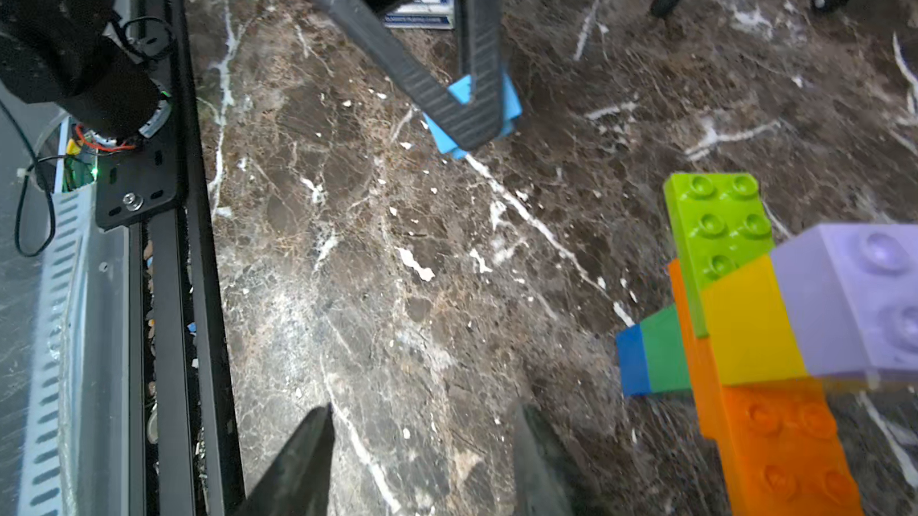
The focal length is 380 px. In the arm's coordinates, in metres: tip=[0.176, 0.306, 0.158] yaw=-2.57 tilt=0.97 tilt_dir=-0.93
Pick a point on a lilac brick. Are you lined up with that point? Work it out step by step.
Lilac brick: pixel (856, 318)
Spot straight below the gripper: (443, 430)
Offset right in the image ≈ 0.100 m
Offset up in the image ≈ 0.020 m
Image right, in the arm's axes = (cos(yaw), sin(yaw)) = (cos(-2.57), sin(-2.57)) = (-0.841, -0.541)
Image up, in the arm's axes = (-sin(yaw), cos(yaw)) = (0.541, -0.841)
Move = offset right · image right + offset up · image up = 0.100 · (-0.841, -0.541) + 0.020 · (0.541, -0.841) = (-0.073, -0.071) m
New position = tip + move = (0.176, 0.306) + (-0.073, -0.071) = (0.103, 0.235) m
Distance to move = √((-0.073)² + (-0.071)²) = 0.102 m
Lined up (within 0.02 m)? 0.102 ≥ 0.02, so no
